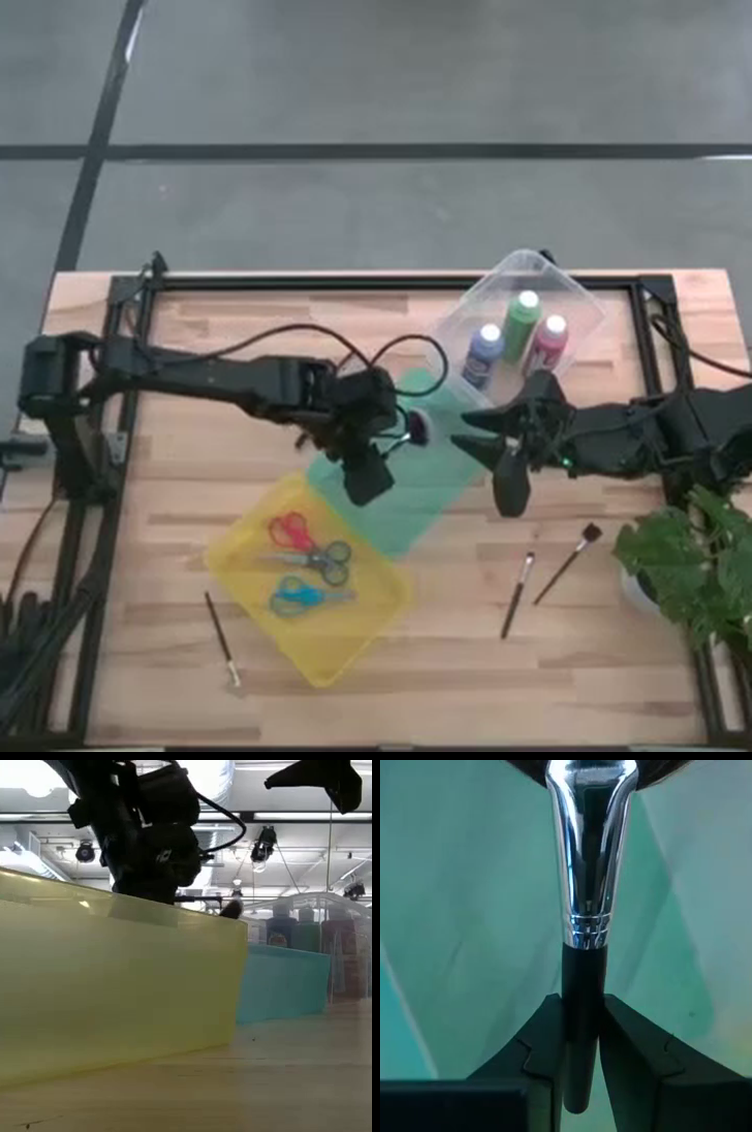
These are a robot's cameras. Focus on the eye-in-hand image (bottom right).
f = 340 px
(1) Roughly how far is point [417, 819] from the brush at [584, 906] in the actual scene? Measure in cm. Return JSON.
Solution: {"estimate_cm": 13.1}
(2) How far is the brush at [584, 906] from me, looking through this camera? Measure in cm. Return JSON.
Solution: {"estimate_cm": 7.5}
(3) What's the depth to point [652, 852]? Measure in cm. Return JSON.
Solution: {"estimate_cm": 21.0}
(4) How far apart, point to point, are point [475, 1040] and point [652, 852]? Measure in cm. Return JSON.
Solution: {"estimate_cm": 15.2}
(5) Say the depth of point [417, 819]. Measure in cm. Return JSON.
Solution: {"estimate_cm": 16.4}
